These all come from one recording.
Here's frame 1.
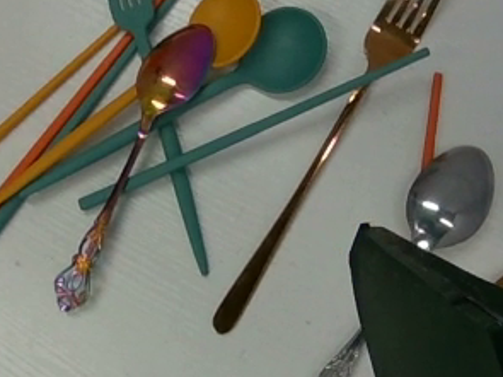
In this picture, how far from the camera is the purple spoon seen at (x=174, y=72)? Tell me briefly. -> 0.330 metres from the camera.
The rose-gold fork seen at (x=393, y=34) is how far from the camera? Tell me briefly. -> That's 0.338 metres.
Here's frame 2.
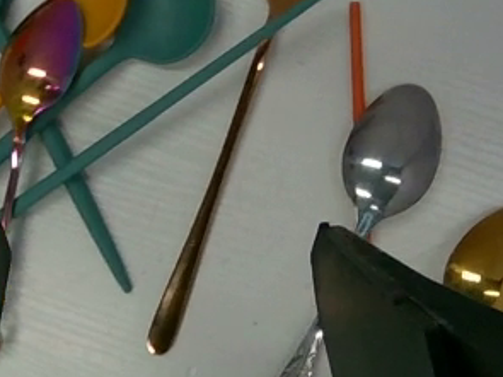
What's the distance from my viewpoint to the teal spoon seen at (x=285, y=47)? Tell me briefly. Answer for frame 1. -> Its depth is about 0.329 metres.
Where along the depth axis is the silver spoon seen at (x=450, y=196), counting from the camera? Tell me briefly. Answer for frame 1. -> Roughly 0.323 metres from the viewpoint.
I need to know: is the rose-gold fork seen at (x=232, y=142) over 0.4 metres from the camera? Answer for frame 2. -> no
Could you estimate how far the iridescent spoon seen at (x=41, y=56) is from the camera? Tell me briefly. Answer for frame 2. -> Looks like 0.259 metres.
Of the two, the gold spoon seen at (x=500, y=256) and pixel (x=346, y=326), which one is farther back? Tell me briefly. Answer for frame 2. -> Farther: the gold spoon seen at (x=500, y=256)
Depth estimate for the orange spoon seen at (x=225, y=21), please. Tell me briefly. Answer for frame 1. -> Approximately 0.336 metres.
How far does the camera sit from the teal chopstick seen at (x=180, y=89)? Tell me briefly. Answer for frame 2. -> About 0.259 metres.
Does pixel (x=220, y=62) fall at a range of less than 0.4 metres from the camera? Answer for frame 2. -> yes
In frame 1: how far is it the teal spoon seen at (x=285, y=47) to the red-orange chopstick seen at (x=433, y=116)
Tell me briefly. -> 0.078 metres or so.
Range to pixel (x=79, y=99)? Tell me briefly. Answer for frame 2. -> Approximately 0.280 metres.
